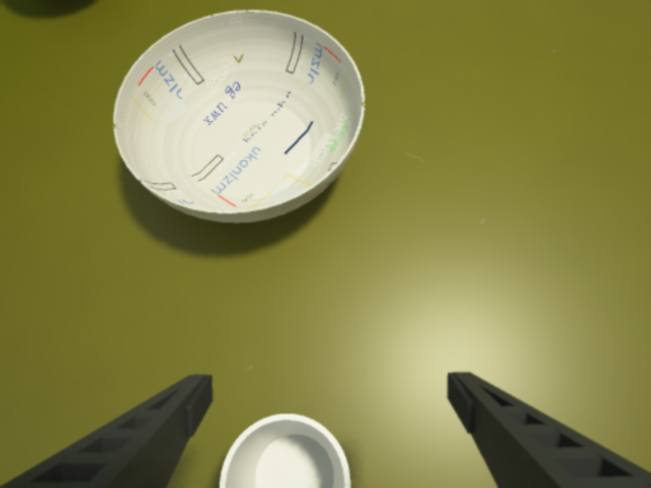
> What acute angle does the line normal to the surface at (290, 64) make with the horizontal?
approximately 40 degrees
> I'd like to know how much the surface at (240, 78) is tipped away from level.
approximately 40 degrees
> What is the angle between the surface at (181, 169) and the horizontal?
approximately 36 degrees
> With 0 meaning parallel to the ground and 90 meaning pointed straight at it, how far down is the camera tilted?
approximately 67 degrees
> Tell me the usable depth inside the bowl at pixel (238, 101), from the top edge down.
approximately 44 millimeters
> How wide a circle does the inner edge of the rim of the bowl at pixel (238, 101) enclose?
approximately 134 millimeters
